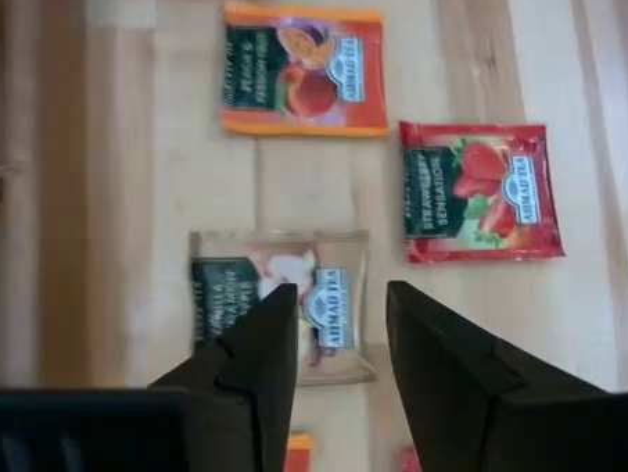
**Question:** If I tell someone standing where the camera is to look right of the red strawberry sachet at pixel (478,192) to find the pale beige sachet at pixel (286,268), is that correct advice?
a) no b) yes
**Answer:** a) no

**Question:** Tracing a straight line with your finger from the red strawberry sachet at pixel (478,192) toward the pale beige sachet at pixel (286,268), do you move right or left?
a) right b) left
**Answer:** b) left

